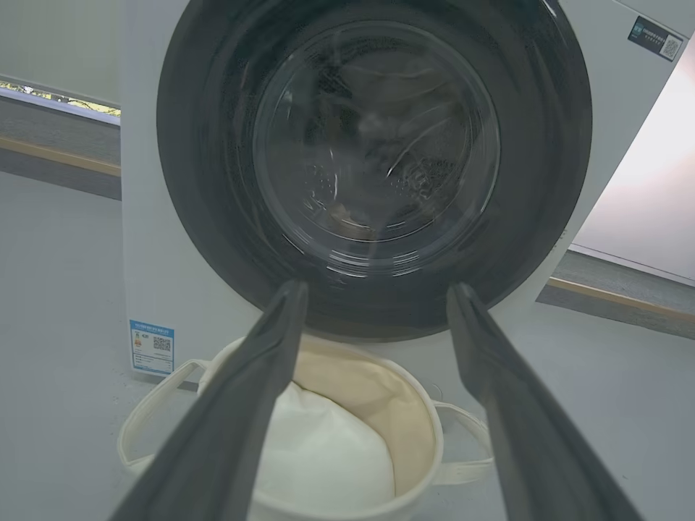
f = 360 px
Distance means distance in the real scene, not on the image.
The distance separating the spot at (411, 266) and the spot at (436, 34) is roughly 11.5 inches.
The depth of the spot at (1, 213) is 40.7 inches.
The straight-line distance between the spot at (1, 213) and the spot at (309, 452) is 43.5 inches.
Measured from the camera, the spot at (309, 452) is 20.8 inches away.
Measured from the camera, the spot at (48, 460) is 21.5 inches away.
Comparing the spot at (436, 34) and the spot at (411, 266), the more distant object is the spot at (411, 266).
